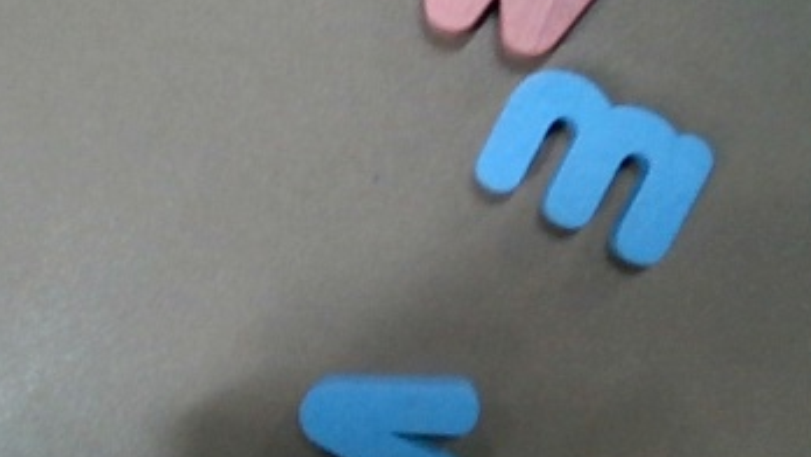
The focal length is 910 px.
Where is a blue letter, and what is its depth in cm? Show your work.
Location: (611, 136)
Endpoints: (561, 228), (623, 107)
Span in pixels = sqrt((623 - 561)^2 + (228 - 107)^2) = 136 px
Actual span: about 2.3 cm
Depth = focal length * actual span / span in pixels = 910 * 2.3 / 136 = 15.4 cm
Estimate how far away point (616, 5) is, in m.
0.16
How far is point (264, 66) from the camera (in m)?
0.17
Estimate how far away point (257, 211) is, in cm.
16.7
